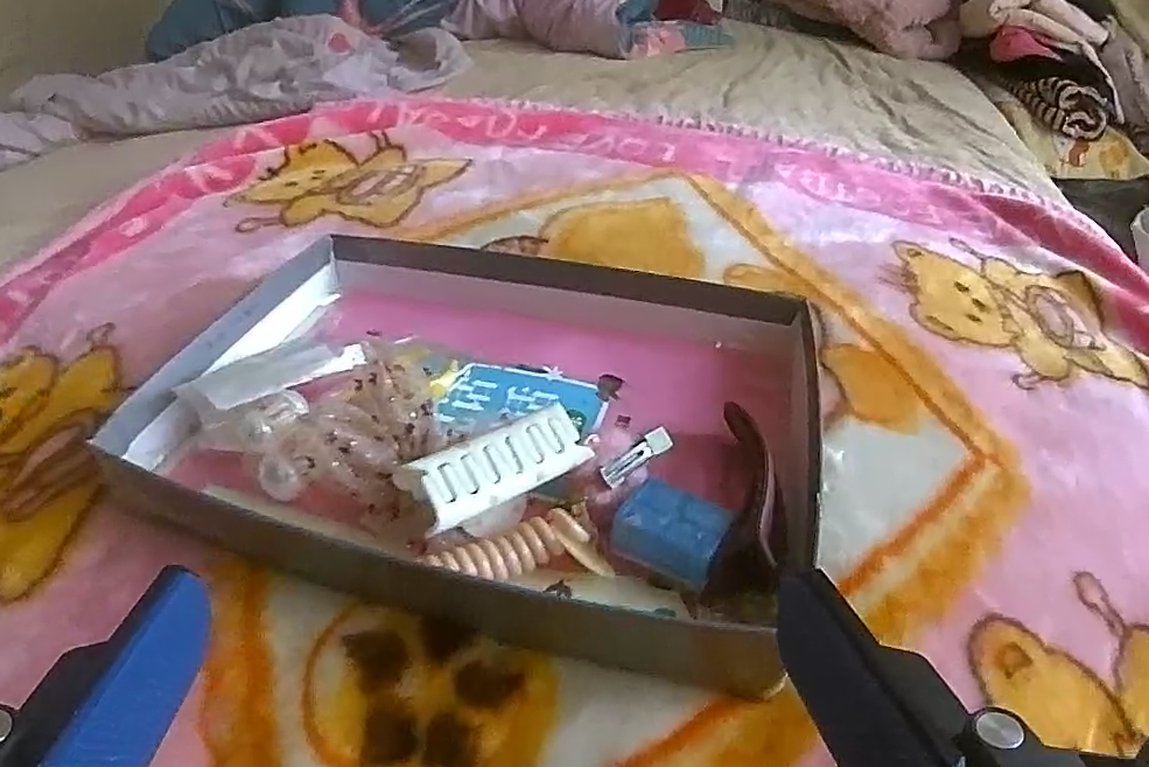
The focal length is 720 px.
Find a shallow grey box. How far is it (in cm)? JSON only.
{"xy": [729, 659], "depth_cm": 21.5}
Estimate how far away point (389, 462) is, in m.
0.287
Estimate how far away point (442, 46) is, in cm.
108.5
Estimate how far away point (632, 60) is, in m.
1.138
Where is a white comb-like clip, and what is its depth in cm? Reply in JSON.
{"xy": [489, 468], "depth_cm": 26.1}
